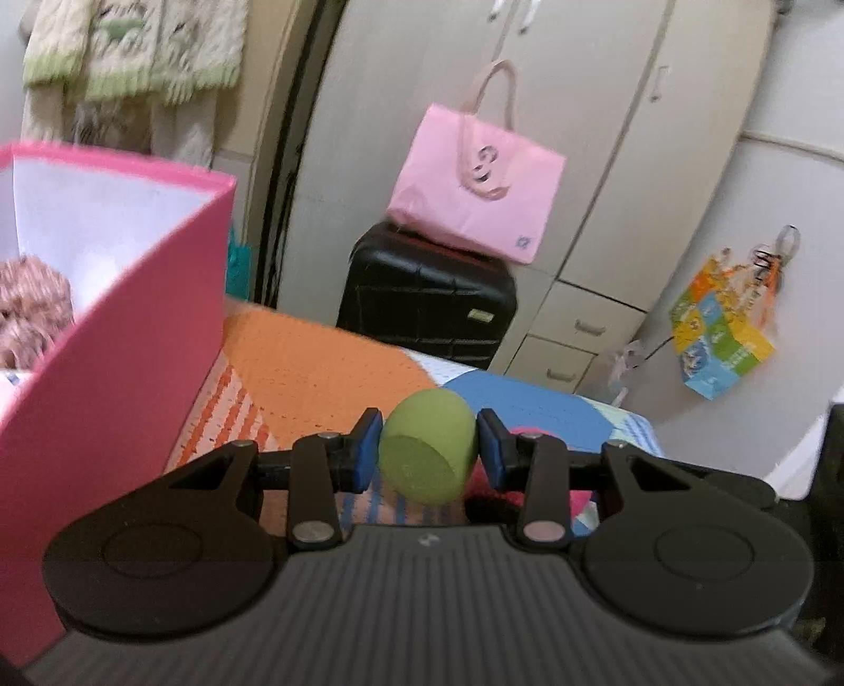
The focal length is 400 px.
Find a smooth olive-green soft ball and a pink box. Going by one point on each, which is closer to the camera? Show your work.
Smooth olive-green soft ball: at (426, 448), depth: about 12.5 cm
Pink box: at (136, 232), depth: about 17.5 cm
Comparison: 12.5 < 17.5
Answer: smooth olive-green soft ball
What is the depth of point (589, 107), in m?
0.749
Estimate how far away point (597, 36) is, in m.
0.650
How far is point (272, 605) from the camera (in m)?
0.042
